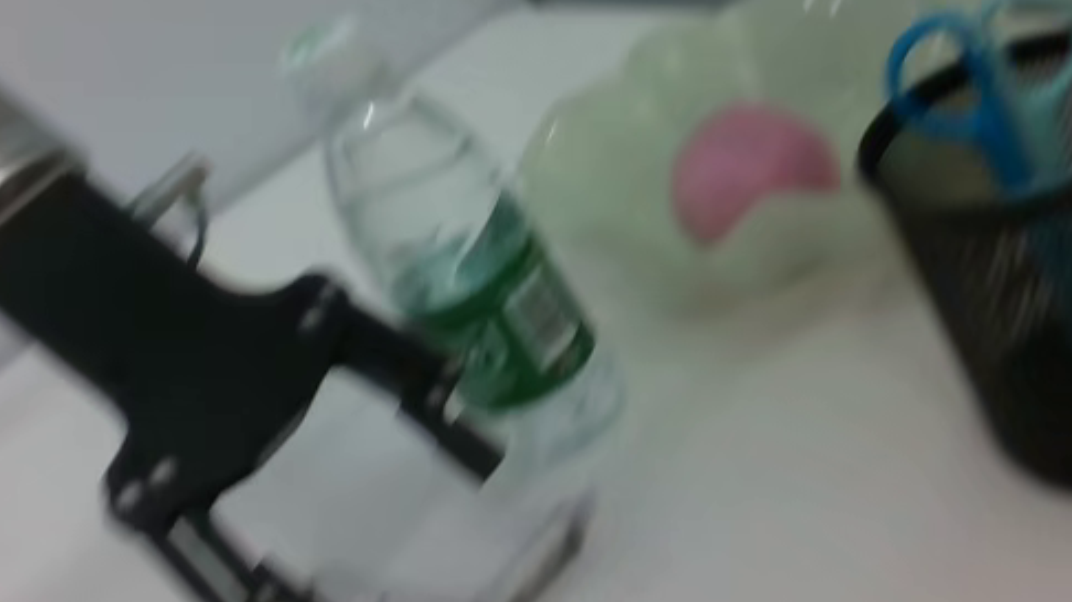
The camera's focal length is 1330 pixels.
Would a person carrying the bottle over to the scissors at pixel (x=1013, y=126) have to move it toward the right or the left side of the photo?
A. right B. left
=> A. right
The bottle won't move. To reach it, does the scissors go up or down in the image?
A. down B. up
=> A. down
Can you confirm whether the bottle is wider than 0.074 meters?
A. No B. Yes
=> A. No
